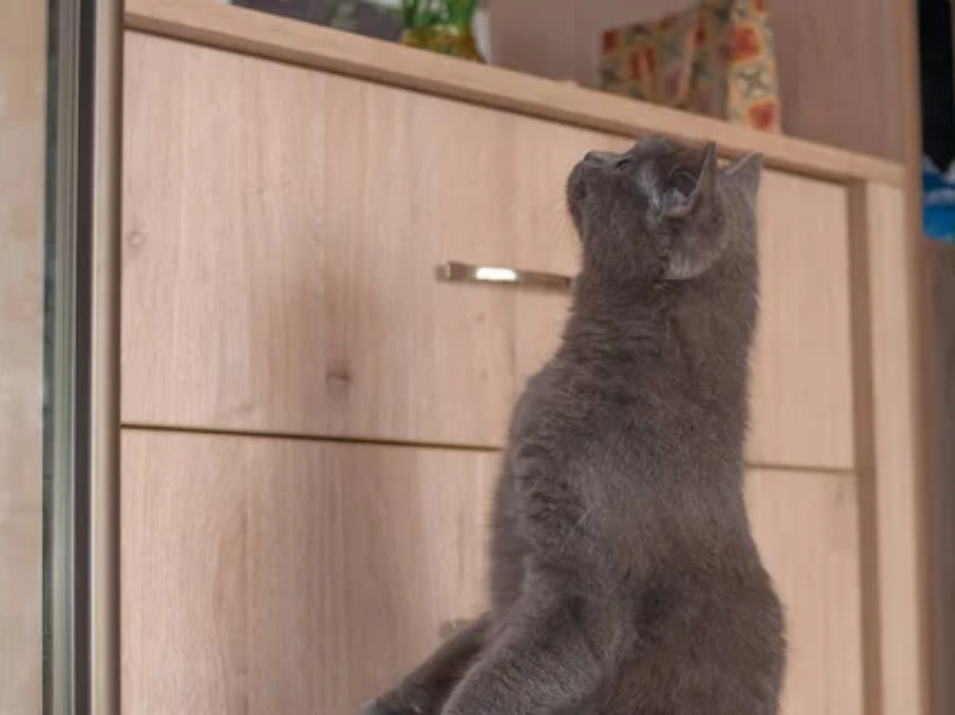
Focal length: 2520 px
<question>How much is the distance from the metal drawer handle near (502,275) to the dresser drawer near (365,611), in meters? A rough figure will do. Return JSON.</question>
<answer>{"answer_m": 0.26}</answer>
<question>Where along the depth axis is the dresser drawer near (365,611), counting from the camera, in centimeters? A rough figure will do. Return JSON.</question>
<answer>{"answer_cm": 173}</answer>
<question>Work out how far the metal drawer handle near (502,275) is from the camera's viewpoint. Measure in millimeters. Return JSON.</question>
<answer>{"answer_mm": 1784}</answer>
